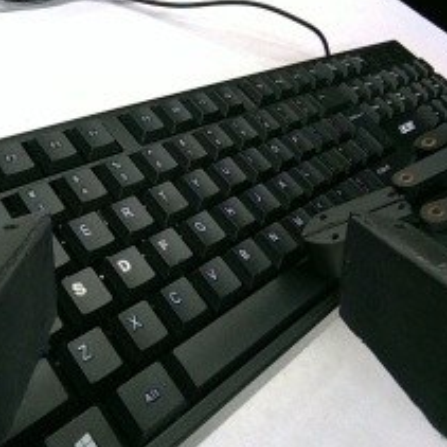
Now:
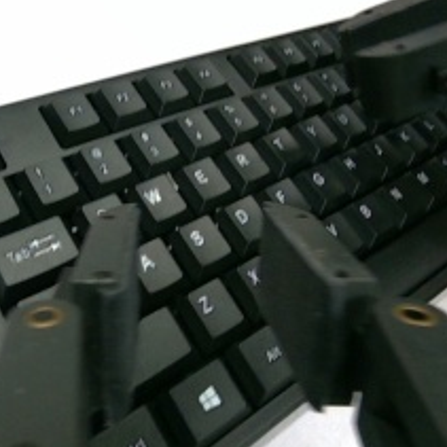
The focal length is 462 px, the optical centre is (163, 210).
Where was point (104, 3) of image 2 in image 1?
[6, 67]
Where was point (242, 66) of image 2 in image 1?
[132, 125]
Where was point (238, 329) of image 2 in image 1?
[117, 374]
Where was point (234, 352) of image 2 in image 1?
[113, 397]
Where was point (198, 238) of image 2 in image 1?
[80, 288]
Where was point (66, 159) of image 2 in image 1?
out of view
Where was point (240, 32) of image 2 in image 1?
[137, 92]
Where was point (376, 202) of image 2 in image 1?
[254, 245]
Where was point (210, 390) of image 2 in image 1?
[86, 437]
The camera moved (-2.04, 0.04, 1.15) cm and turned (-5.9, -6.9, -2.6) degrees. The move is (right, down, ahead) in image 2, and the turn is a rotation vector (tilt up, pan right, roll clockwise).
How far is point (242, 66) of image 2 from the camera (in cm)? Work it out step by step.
In image 1: (132, 125)
Lens distortion: small
Corrected for the turn = (132, 125) rotated by (5.9, 6.9, 2.6) degrees = (193, 75)
Parallax in x = 193 - 242 = -49 px
Pixels from centre = 193 - 163 = 30 px
Depth = (focal length · move right - pixels from centre · move ahead) / parallax = (462 · (-2.04) - 30 · 1.15) / (-49) = (-942.48 - 34.5) / (-49) = -976.98 / (-49) = 19.9 cm
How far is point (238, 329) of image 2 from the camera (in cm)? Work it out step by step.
In image 1: (117, 374)
Lens distortion: small
Corrected for the turn = (117, 374) rotated by (5.9, 6.9, 2.6) degrees = (167, 320)
Parallax in x = 167 - 238 = -71 px
Pixels from centre = 167 - 163 = 4 px
Depth = (focal length · move right - pixels from centre · move ahead) / parallax = (462 · (-2.04) - 4 · 1.15) / (-71) = (-942.48 - 4.6) / (-71) = -947.08 / (-71) = 13.3 cm
